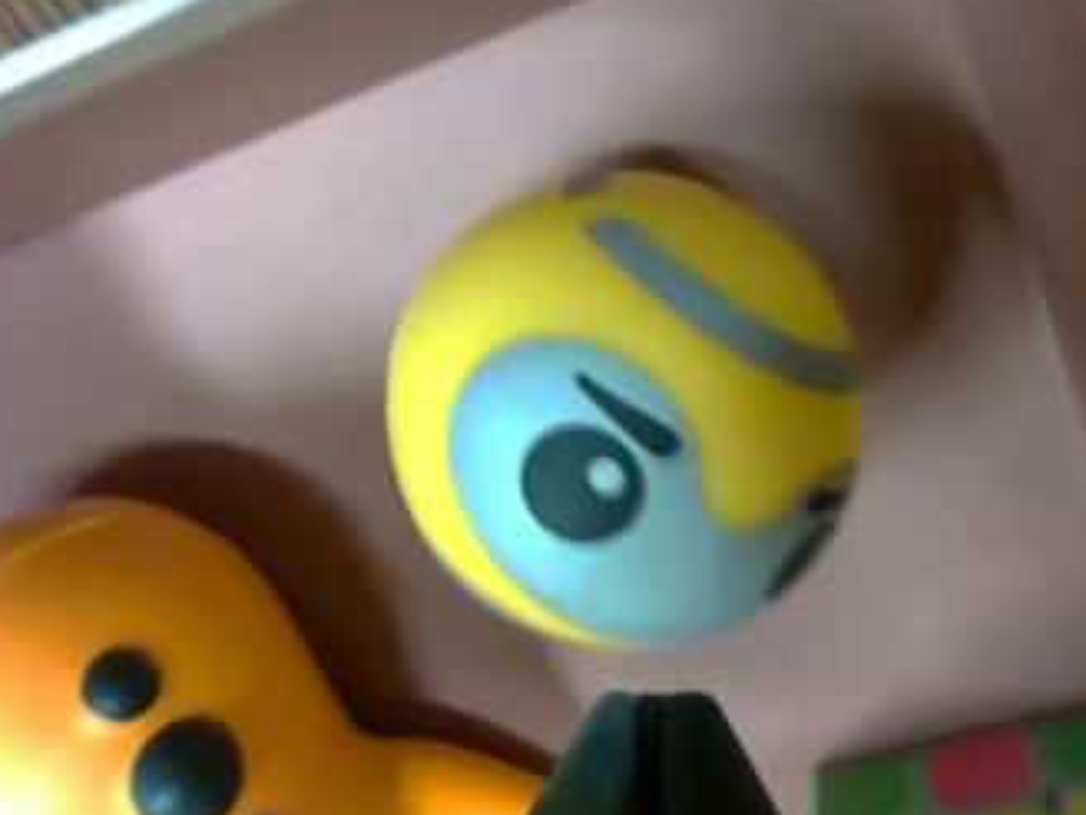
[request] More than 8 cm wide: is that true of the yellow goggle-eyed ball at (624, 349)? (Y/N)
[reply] N
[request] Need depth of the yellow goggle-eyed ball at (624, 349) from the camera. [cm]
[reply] 10.9 cm from the camera.
